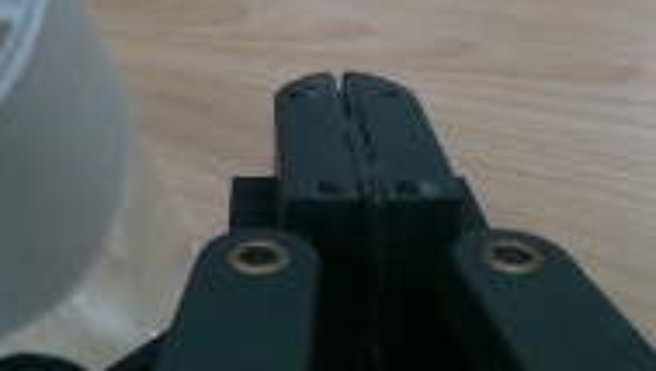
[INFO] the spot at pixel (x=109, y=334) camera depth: 19 cm
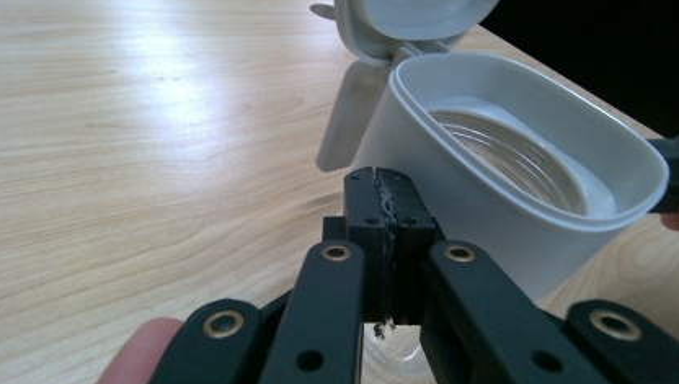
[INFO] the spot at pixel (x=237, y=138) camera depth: 23 cm
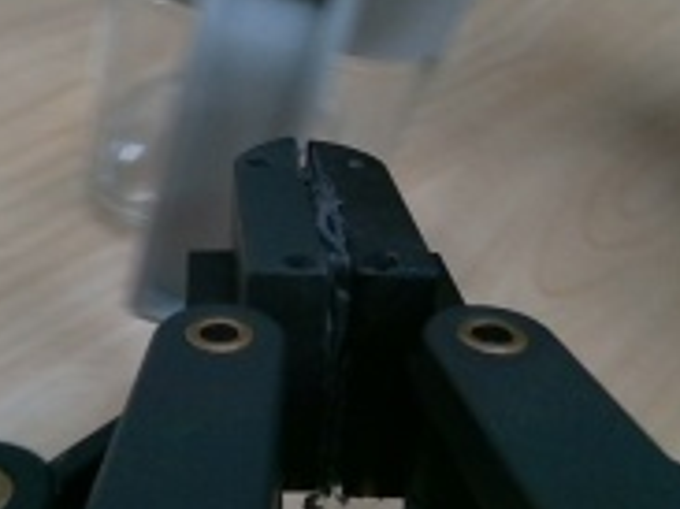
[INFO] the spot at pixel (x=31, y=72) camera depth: 22 cm
